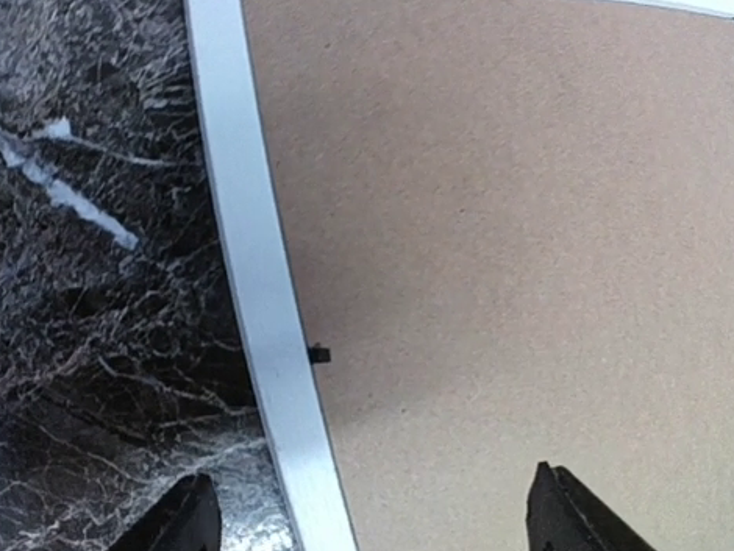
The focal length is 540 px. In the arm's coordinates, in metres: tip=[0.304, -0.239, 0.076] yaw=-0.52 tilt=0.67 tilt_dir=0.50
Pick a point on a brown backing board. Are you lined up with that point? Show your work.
Brown backing board: pixel (561, 211)
Going straight down, the gripper lands at: (300, 434)
Gap right in the image ≈ 0.099 m
Gap up in the image ≈ 0.068 m
Image right, in the arm's axes = (cos(yaw), sin(yaw)) = (cos(-0.52), sin(-0.52)) = (0.868, -0.497)
Image up, in the arm's axes = (-sin(yaw), cos(yaw)) = (0.497, 0.868)
Move = gap right × image right + gap up × image up = 0.099 × (0.868, -0.497) + 0.068 × (0.497, 0.868) = (0.120, 0.010) m
New position = tip + move = (0.304, -0.239) + (0.120, 0.010) = (0.424, -0.229) m
Length of the move = √(0.120² + 0.010²) = 0.120 m
Lined up (within 0.02 m)? 0.120 ≥ 0.02, so no
